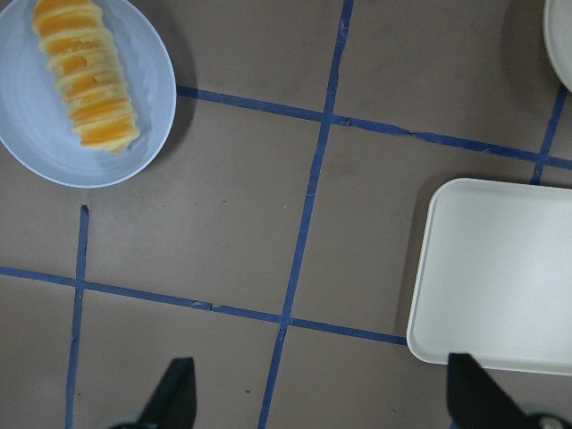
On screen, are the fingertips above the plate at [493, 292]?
no

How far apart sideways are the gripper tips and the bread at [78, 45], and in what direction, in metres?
0.209m to the left

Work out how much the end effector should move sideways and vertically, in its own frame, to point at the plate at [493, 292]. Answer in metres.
0.227m to the right, 0.069m down

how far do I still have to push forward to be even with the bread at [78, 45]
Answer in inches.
9.9in

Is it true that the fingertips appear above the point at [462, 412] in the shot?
yes

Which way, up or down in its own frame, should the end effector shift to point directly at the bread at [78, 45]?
up

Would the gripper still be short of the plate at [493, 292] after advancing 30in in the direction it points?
no

